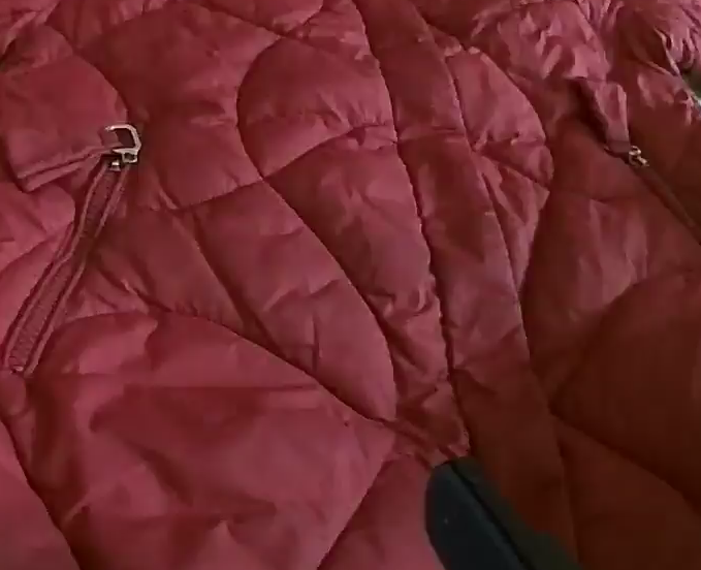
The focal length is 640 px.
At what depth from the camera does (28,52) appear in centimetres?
33.5

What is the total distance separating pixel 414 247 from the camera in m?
0.305

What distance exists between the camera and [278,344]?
26.1 centimetres

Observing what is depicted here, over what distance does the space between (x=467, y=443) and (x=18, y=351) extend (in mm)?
186

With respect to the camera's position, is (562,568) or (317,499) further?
(317,499)

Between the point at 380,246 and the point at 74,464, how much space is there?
17.1cm

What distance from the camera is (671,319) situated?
0.280m

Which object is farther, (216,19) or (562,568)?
(216,19)

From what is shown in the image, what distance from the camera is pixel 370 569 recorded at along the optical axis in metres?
0.204

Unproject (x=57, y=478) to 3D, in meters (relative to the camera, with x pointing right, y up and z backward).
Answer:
(-0.089, -0.062, -0.178)

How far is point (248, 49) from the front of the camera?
1.133ft

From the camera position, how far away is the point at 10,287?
0.234m

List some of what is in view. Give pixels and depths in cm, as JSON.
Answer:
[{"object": "red quilted jacket", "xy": [271, 246], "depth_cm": 28.4}]

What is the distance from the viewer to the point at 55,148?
0.936 ft

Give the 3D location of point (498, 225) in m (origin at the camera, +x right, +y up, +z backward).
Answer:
(0.077, 0.029, -0.321)

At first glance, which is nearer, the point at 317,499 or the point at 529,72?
the point at 317,499

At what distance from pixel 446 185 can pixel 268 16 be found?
5.94 inches

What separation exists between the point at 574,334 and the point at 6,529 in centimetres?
25.3
